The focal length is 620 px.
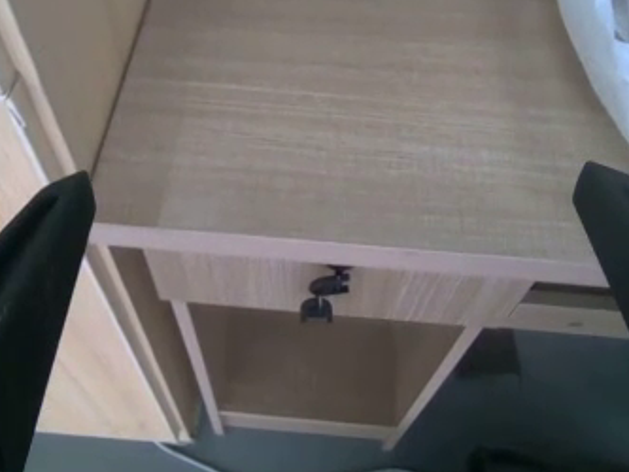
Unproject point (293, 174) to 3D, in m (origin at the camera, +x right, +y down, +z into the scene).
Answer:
(-0.015, -0.041, 0.422)

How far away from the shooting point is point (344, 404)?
92.7 cm

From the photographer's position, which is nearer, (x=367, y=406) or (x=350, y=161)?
(x=350, y=161)

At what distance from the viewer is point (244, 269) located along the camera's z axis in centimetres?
45.0

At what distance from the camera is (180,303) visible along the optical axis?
56.1 centimetres

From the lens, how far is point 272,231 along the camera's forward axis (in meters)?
0.398

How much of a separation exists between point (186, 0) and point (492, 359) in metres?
0.830

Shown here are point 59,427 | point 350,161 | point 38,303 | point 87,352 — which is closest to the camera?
point 38,303

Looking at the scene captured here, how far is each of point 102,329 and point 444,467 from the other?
2.157 ft

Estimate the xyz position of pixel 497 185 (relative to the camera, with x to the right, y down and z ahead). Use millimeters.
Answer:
(121, -33, 430)

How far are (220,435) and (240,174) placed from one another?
2.257 ft

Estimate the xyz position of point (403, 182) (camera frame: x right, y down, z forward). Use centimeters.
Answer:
(5.8, -3.5, 42.6)

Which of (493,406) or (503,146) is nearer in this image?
(503,146)

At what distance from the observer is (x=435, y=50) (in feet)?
1.628

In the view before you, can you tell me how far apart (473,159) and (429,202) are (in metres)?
0.051

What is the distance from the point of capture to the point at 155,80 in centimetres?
45.8

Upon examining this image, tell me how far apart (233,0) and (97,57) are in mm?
152

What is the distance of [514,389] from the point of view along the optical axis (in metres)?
1.081

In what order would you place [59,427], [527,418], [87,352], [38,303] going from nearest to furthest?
[38,303]
[87,352]
[59,427]
[527,418]

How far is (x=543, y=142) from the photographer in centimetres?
45.4

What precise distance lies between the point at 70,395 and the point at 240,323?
296mm

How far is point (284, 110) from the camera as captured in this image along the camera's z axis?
45.1 centimetres

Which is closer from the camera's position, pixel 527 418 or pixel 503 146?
pixel 503 146
